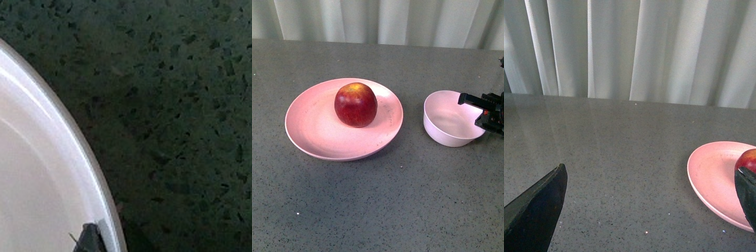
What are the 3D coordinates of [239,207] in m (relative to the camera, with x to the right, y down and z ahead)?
(0.025, 0.018, 0.118)

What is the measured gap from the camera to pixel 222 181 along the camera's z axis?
0.12 metres

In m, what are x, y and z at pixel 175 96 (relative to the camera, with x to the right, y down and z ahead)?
(0.011, -0.007, 0.124)

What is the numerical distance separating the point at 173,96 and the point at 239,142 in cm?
1.8

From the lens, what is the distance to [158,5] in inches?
5.02

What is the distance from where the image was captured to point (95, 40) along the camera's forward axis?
0.13 metres

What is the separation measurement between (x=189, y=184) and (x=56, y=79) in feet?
0.14

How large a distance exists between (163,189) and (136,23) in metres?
0.04

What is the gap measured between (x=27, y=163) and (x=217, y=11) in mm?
58

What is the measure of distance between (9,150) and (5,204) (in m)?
0.01

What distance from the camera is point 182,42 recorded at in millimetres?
125

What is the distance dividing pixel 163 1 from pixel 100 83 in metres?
0.03

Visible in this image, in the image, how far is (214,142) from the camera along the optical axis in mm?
121

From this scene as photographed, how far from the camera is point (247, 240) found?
4.63 inches

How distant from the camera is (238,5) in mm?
125

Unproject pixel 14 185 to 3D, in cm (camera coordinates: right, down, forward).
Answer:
(-2.7, 1.4, 12.3)

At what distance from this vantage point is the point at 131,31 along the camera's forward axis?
0.419ft

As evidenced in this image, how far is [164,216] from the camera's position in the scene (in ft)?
0.40
